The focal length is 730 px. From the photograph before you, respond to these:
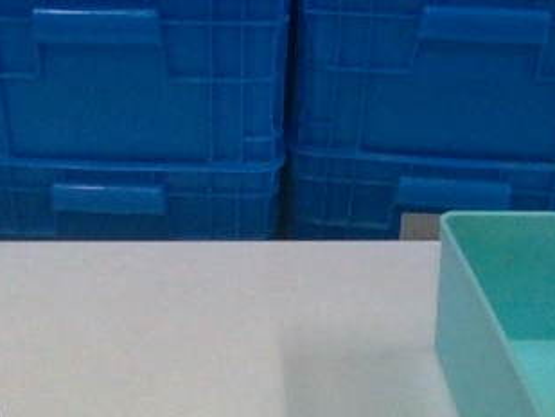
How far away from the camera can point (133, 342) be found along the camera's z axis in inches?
20.08

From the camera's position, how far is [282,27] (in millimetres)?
625

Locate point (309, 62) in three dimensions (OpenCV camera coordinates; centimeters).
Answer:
(2.8, -13.1, 66.2)

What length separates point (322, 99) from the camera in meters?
0.675

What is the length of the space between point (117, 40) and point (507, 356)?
1.303 ft

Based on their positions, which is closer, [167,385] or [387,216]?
[167,385]

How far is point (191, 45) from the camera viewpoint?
606 mm

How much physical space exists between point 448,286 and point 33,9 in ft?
1.257

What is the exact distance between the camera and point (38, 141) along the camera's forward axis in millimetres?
647

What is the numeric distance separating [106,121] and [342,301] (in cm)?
26.0

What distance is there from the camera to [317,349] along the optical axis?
508 millimetres

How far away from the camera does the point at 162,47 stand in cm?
60.4

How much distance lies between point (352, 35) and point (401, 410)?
1.104ft

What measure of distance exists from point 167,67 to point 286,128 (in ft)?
0.469

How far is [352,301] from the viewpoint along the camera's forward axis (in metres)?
0.562

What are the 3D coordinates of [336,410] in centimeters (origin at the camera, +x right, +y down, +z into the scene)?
(3.7, 12.8, 45.3)

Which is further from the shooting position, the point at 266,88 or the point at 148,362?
the point at 266,88

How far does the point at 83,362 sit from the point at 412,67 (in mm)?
378

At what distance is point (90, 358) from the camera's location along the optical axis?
19.37 inches

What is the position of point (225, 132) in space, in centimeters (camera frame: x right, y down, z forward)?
(-4.7, -6.7, 64.6)
